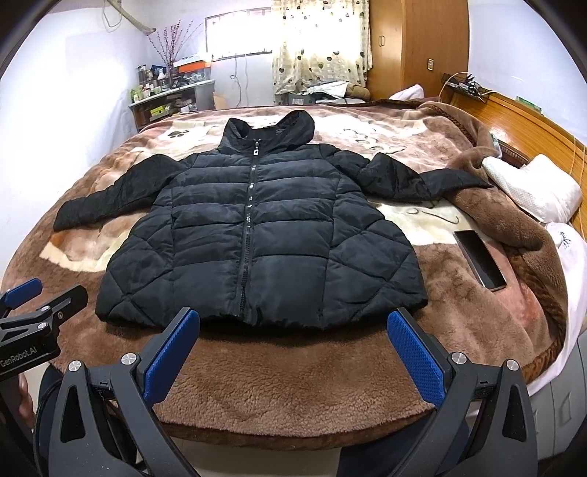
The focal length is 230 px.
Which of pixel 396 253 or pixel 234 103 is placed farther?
pixel 234 103

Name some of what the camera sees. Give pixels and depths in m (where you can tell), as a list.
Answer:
- white pillow [535, 190]
- dark flat phone [479, 261]: 0.314 m
- black quilted puffer jacket [257, 241]: 0.311 m

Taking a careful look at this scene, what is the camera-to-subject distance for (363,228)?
1.105ft

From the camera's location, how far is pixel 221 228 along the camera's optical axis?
1.090ft

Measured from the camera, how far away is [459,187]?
0.39 metres

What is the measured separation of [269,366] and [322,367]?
5.5 centimetres

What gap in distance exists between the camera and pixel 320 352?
0.737 ft

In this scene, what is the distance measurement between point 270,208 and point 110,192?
18.17 inches

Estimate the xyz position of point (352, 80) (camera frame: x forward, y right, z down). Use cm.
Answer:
(151.6, 52.2, -143.4)

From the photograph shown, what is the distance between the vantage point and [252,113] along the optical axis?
102.2 centimetres

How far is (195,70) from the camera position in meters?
1.37

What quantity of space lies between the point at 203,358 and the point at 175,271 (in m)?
0.12

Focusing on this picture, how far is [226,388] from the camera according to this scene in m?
0.19

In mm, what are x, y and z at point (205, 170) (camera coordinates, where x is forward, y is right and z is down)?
(475, -199, -176)

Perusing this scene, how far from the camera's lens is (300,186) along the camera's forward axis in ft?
1.36

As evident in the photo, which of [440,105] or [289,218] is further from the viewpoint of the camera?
[440,105]

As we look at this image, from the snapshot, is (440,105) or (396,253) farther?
(440,105)

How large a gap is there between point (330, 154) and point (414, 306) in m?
0.40
